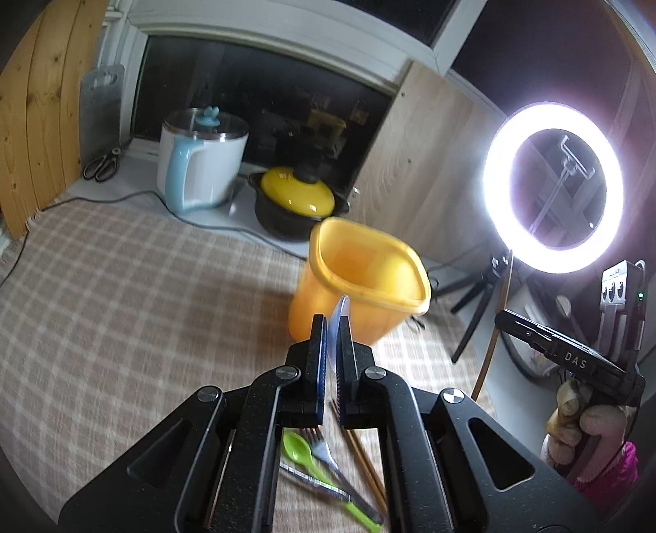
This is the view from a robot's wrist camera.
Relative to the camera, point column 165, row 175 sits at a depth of 34.5 cm.
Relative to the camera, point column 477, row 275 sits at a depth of 38.3 cm.
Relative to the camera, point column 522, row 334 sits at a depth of 17.1 cm.
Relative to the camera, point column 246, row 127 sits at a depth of 40.9 cm.
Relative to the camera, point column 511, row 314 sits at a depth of 18.6 cm.
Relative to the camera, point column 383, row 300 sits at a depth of 23.6 cm.
